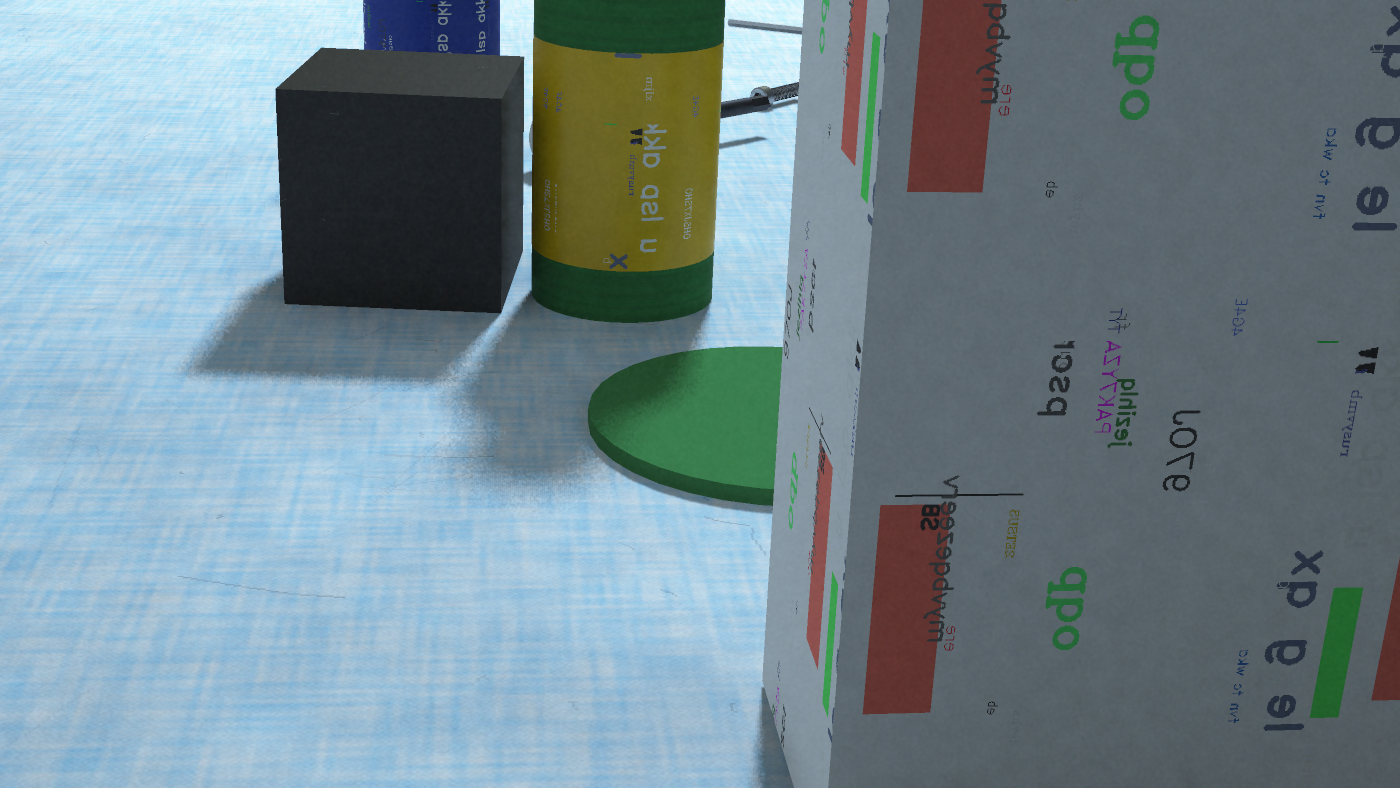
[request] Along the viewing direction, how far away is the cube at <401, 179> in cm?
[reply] 49.8 centimetres
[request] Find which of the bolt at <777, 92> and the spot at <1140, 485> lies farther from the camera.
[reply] The bolt at <777, 92>
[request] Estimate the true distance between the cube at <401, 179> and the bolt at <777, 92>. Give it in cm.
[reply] 31.4 centimetres
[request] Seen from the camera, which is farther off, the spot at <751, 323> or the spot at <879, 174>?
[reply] The spot at <751, 323>
